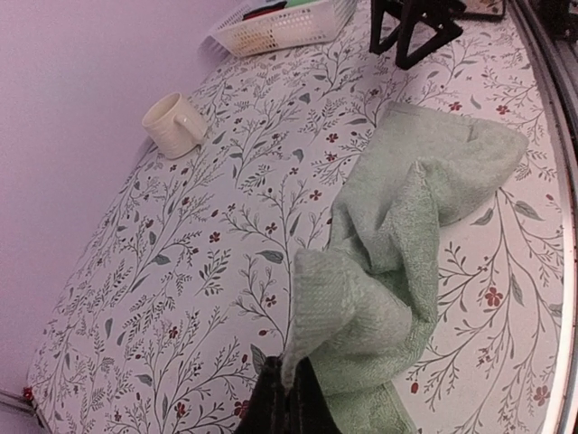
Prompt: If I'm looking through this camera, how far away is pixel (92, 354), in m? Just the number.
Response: 0.351

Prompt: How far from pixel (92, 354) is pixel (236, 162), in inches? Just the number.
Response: 14.1

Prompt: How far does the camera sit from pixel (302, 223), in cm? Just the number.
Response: 33.3

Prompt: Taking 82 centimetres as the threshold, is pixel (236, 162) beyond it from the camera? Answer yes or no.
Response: no

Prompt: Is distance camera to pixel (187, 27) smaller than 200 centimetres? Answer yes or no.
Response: yes

